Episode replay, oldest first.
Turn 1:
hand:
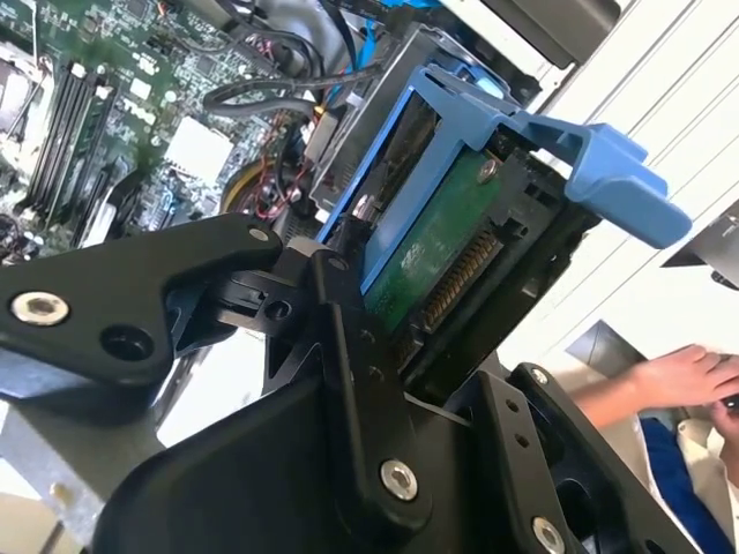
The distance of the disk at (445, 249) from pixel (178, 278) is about 6 cm.
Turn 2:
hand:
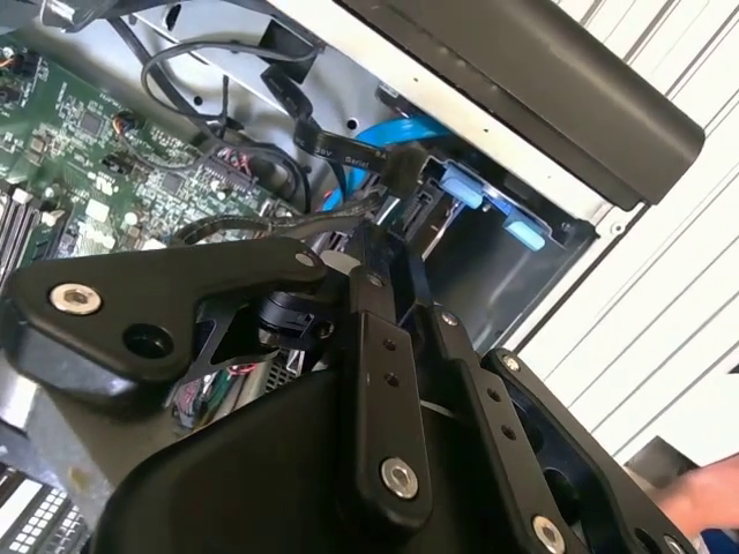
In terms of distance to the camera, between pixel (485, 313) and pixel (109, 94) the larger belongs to pixel (109, 94).
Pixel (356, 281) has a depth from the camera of 12 cm.
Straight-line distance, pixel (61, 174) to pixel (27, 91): 5 cm.
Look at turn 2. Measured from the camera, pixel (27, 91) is 28 cm away.
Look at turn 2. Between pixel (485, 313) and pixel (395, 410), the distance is 15 cm.
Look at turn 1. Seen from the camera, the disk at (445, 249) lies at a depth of 11 cm.
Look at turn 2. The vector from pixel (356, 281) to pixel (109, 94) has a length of 26 cm.
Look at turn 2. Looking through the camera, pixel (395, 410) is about 8 cm away.
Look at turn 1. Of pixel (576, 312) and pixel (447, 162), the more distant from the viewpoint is pixel (576, 312).
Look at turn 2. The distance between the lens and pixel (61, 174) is 30 cm.
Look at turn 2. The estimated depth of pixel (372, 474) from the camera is 6 cm.
